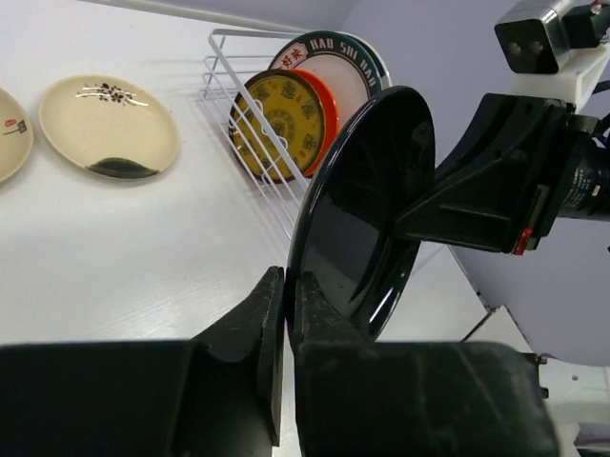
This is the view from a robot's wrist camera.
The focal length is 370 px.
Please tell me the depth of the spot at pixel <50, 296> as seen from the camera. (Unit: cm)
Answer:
34.0 cm.
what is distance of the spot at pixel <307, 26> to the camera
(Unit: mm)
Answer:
838 mm.
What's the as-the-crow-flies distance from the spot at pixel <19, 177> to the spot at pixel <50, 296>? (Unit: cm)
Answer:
12.9 cm.
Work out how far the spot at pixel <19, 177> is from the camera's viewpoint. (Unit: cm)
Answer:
37.1 cm.
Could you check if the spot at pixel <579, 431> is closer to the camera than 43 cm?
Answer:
No.
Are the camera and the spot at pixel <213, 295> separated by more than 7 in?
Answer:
Yes.
